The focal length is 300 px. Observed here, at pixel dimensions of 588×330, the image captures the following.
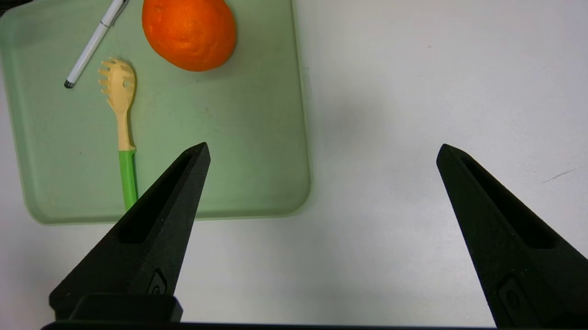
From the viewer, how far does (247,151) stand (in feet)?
1.006

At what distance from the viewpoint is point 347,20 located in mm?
272

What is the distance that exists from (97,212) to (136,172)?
8.1cm

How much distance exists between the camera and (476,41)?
0.246m

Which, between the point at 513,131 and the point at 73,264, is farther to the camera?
the point at 73,264

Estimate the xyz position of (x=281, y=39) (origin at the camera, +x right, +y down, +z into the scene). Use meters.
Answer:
(-0.014, -0.123, 0.288)

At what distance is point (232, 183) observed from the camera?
314 mm

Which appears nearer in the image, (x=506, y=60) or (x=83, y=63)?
(x=506, y=60)

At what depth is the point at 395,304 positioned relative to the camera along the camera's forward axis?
28.1 centimetres

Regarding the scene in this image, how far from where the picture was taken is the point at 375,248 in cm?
28.2

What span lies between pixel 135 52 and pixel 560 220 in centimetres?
44.0

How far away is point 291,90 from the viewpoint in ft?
0.950

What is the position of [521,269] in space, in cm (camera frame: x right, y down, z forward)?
(5.4, 2.5, 7.1)

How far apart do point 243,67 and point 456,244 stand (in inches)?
10.27

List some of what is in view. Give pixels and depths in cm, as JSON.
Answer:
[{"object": "thin white pen", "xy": [94, 42], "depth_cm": 33.5}, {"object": "green tray", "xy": [252, 138], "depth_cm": 30.4}]

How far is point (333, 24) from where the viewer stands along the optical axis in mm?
275

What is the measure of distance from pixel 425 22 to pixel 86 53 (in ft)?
1.188
